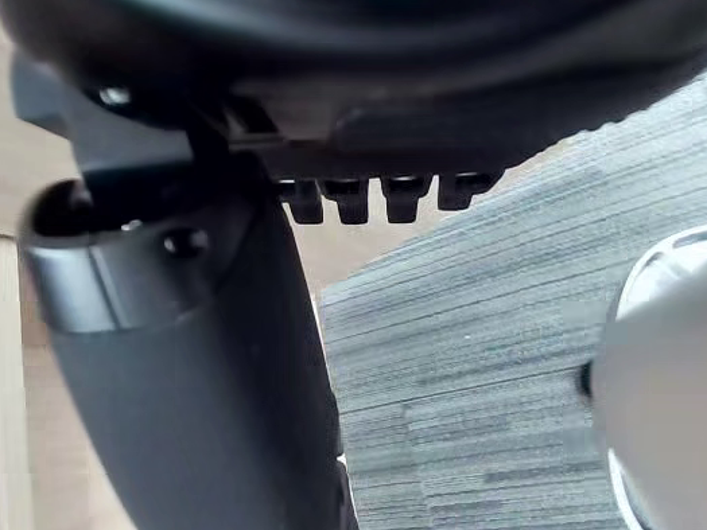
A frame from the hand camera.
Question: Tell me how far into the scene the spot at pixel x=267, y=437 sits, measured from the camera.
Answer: ~5.9 centimeters

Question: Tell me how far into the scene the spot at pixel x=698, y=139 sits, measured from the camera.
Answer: ~51.8 centimeters

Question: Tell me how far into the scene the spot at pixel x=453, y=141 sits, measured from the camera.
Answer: ~6.1 centimeters

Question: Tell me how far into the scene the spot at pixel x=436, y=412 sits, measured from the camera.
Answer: ~58.8 centimeters

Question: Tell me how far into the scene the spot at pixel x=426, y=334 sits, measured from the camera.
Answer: ~61.5 centimeters

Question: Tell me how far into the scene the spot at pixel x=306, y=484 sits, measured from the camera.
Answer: ~6.9 centimeters

